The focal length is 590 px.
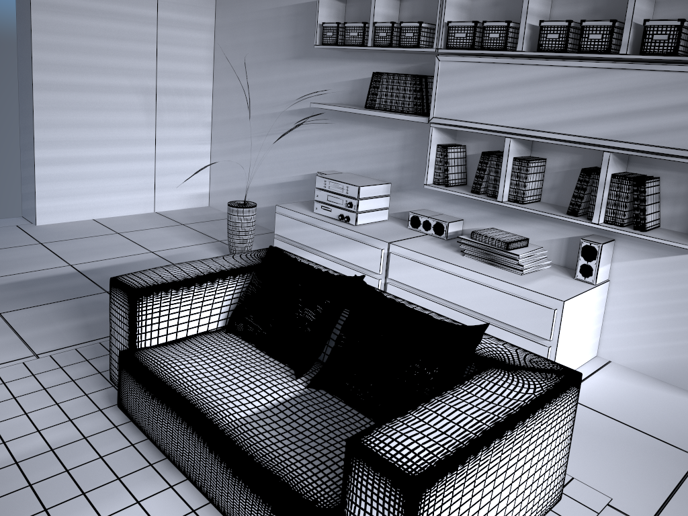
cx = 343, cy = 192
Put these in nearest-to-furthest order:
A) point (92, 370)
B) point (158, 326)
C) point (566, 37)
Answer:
point (158, 326)
point (92, 370)
point (566, 37)

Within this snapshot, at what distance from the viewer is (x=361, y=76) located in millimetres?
4465

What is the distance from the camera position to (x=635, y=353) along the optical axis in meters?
3.19

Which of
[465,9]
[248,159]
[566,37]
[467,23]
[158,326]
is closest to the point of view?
[158,326]

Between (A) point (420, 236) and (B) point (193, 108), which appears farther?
(B) point (193, 108)

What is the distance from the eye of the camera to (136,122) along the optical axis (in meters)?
5.43

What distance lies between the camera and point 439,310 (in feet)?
11.1

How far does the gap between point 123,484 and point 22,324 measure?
1522 millimetres

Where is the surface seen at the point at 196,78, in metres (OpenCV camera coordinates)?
(-1.44, -1.11, 5.77)

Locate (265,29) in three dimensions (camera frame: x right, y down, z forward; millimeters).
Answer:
(-693, -1436, 5240)

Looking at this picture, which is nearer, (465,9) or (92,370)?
(92,370)

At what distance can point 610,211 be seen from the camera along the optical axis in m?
3.00

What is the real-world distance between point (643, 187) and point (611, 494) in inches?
55.5

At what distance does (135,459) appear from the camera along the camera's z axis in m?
2.17

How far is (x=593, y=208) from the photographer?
120 inches

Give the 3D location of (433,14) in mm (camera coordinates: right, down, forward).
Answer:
(594, -1186, 3951)

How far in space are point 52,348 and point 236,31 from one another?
138 inches

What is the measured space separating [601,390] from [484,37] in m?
1.98

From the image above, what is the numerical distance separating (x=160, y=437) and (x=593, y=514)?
154 centimetres

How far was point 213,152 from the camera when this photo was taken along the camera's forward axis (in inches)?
237

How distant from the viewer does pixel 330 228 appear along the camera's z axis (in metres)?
4.03

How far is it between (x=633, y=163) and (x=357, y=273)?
68.8 inches

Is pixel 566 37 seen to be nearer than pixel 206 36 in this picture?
Yes
